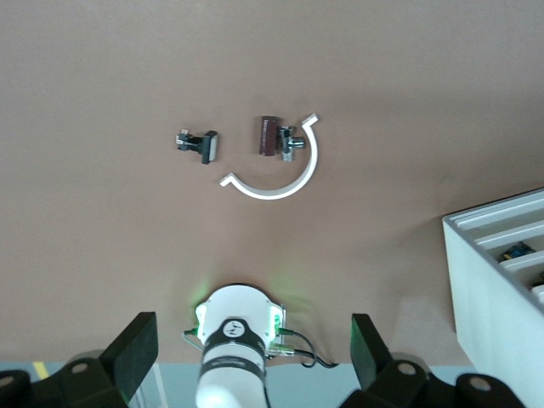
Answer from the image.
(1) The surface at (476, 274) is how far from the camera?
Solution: 0.549 metres
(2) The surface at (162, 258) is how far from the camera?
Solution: 0.668 metres
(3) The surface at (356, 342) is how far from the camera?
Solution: 0.142 metres
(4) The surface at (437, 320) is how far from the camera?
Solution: 0.767 metres
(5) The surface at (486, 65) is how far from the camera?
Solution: 0.515 metres
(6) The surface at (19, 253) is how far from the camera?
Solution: 0.655 metres
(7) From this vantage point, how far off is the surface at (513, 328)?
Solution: 0.483 metres
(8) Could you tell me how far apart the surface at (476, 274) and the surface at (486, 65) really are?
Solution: 0.337 metres
